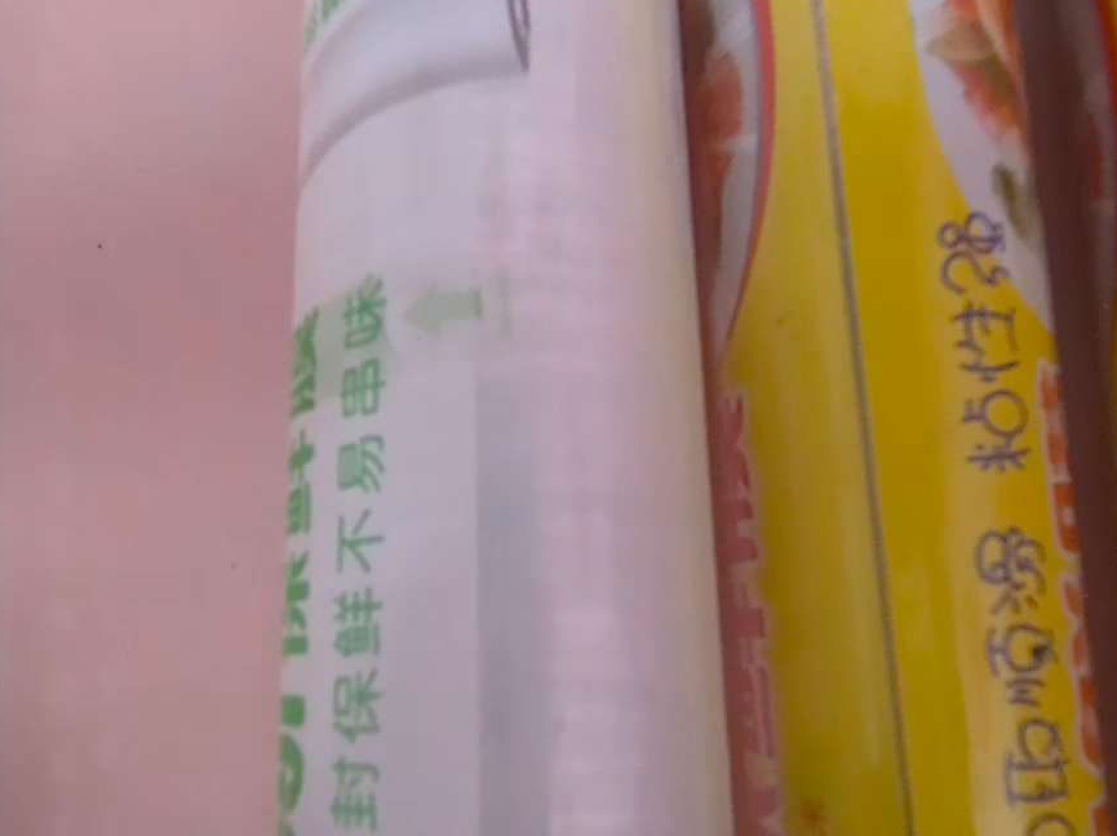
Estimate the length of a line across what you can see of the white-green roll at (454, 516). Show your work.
Actual size ≈ 4.7 cm
Endpoints: (286, 516), (709, 516)
Size in the image = 709 - 286 = 423 px
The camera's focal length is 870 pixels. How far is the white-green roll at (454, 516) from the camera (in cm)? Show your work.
Distance from the camera = focal length * actual size / size in the image = 870 * 4.7 / 423 = 9.7 cm
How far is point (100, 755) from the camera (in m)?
0.167
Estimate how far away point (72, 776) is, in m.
0.168
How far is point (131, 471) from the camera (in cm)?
17.0
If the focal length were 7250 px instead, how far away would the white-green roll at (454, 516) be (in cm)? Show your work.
Distance from the camera = focal length * actual size / size in the image = 7250 * 4.7 / 423 = 80.6 cm
